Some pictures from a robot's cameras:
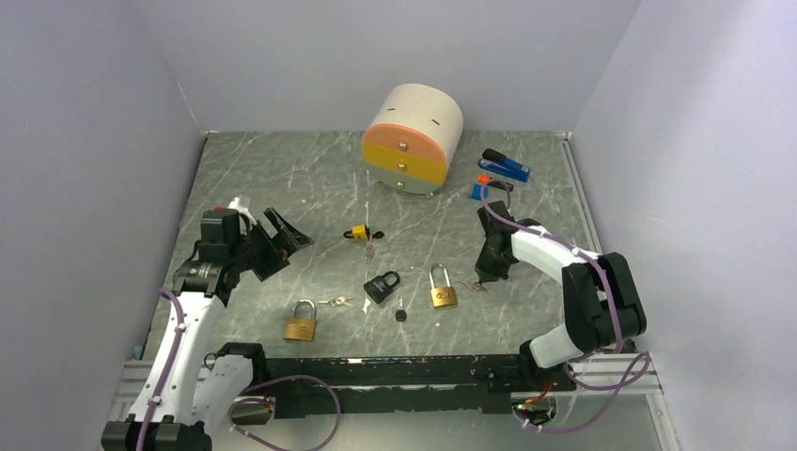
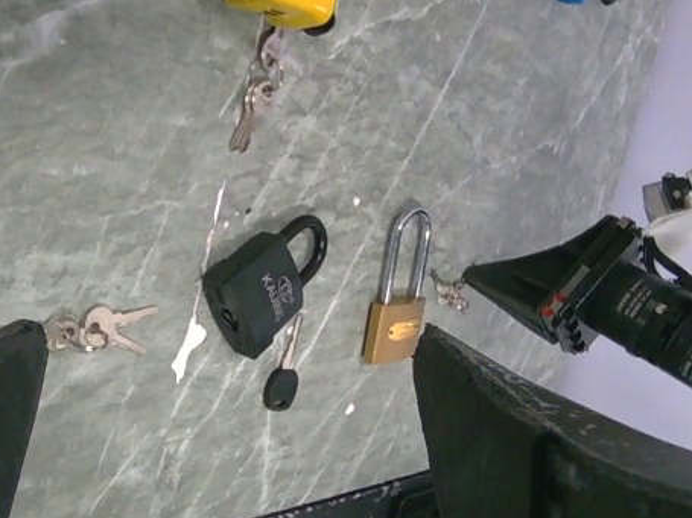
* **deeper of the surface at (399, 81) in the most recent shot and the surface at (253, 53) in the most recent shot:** surface at (399, 81) in the most recent shot
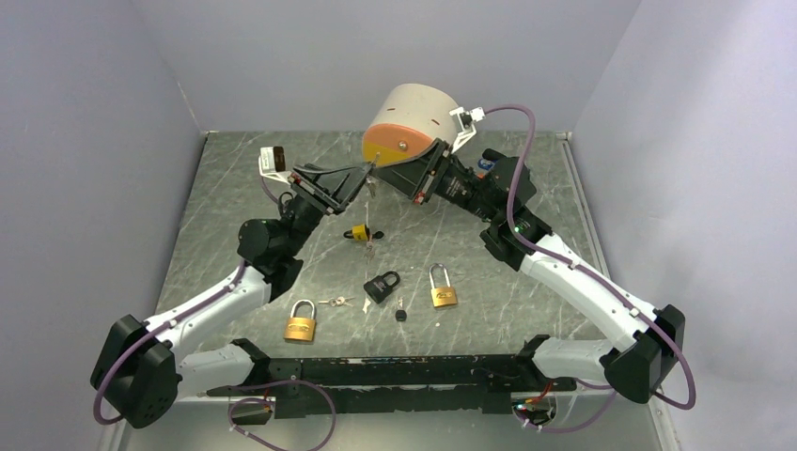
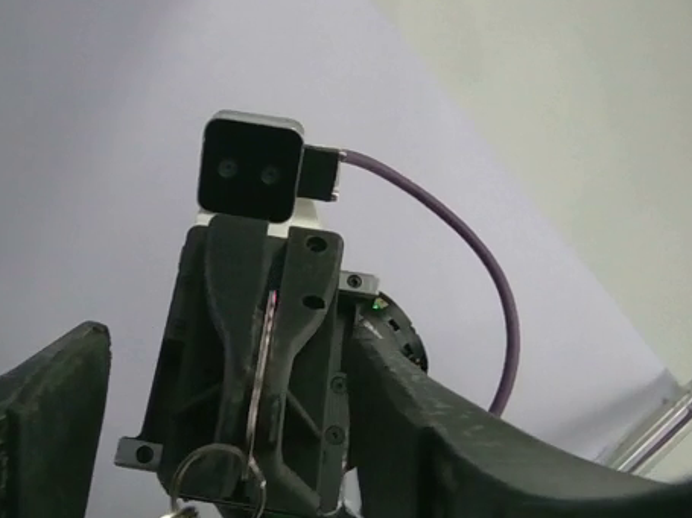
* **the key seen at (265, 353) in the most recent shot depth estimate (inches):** 8.0
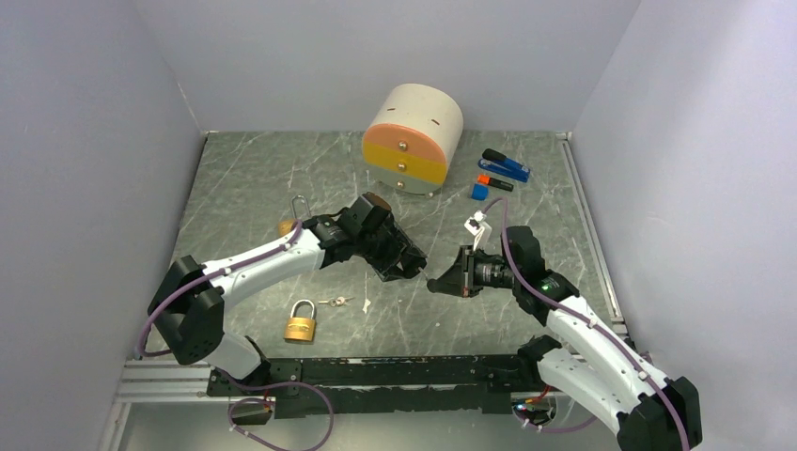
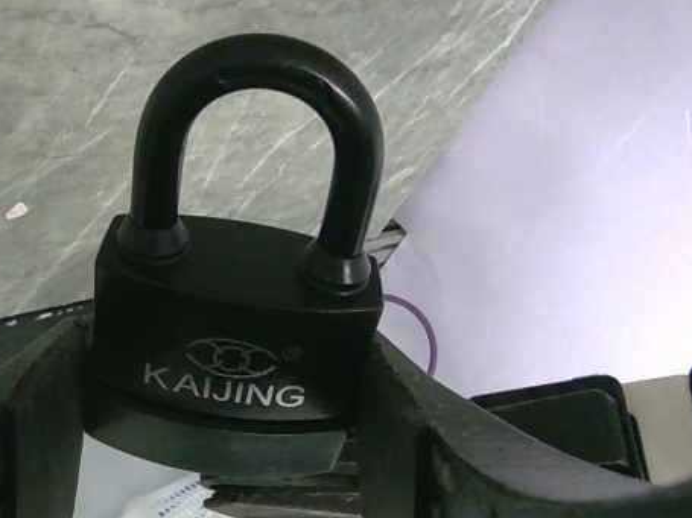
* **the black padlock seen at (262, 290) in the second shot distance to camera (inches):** 13.9
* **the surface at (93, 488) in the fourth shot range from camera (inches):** 27.9
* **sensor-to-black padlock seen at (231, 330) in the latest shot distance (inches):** 4.7
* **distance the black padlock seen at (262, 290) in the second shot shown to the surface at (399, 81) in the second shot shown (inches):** 7.2
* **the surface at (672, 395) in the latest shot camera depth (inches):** 8.8
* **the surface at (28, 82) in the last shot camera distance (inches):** 9.0
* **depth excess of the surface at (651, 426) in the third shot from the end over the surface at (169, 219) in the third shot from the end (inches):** 5.3
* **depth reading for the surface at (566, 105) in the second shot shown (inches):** 25.8
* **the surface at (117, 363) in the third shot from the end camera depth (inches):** 28.5
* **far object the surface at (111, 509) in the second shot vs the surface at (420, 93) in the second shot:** surface at (420, 93) in the second shot
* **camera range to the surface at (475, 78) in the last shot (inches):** 21.9
